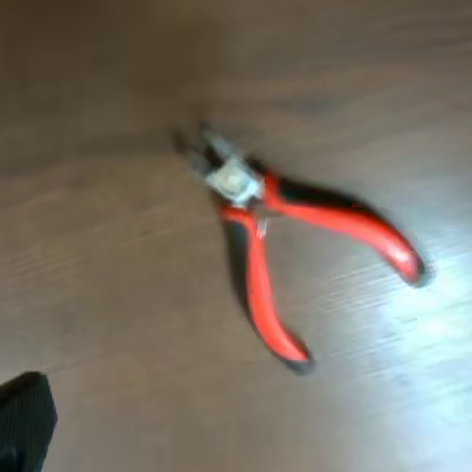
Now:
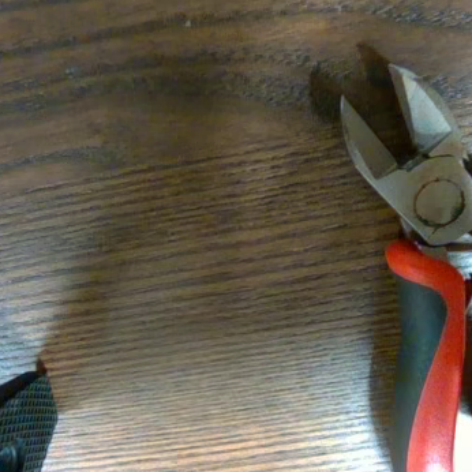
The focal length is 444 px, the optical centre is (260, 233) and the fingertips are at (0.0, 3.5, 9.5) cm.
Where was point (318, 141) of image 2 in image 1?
[179, 164]
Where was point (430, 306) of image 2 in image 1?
[242, 230]
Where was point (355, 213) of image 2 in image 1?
[201, 196]
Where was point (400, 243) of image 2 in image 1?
[224, 206]
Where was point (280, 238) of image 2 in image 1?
[171, 210]
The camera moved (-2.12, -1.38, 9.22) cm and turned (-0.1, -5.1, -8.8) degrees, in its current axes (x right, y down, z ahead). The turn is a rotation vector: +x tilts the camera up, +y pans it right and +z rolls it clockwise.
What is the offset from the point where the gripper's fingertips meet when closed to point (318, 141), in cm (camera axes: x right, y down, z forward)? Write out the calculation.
Same point in image 1: (179, 164)
Lens distortion: small
Corrected for the turn = (179, 164) rotated by (0.1, 5.1, 8.8) degrees = (231, 156)
Shift in x = 231 - 318 = -87 px
Pixels from centre = 231 - 260 = -29 px
Depth = (focal length · move right - pixels from centre · move ahead) / shift = (444 · (-2.12) - (-29) · 9.22) / (-87) = (-941.28 - (-267.38)) / (-87) = -673.9 / (-87) = 7.7 cm
Right of the camera = (x - centre x) · depth / focal length = (318 - 260) · 7.7 / 444 = 1.0 cm
Down from the camera = (y - centre y) · depth / focal length = (141 - 233) · 7.7 / 444 = -1.6 cm
Offset = (right, down, depth) - fingertips = (1.0, -1.6, 7.7) - (0.0, 3.5, 9.5) = (1.0, -5.1, -1.8) cm
Between the fingers? no
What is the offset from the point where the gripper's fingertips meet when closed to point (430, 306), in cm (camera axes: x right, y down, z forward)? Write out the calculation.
Same point in image 1: (242, 230)
Lens distortion: small
Corrected for the turn = (242, 230) rotated by (0.1, 5.1, 8.8) degrees = (282, 230)
Shift in x = 282 - 430 = -148 px
Pixels from centre = 282 - 260 = 22 px
Depth = (focal length · move right - pixels from centre · move ahead) / shift = (444 · (-2.12) - 22 · 9.22) / (-148) = (-941.28 - 202.84) / (-148) = -1144.12 / (-148) = 7.7 cm
Right of the camera = (x - centre x) · depth / focal length = (430 - 260) · 7.7 / 444 = 2.9 cm
Down from the camera = (y - centre y) · depth / focal length = (306 - 233) · 7.7 / 444 = 1.3 cm
Offset = (right, down, depth) - fingertips = (2.9, 1.3, 7.7) - (0.0, 3.5, 9.5) = (2.9, -2.2, -1.8) cm
Between the fingers? no
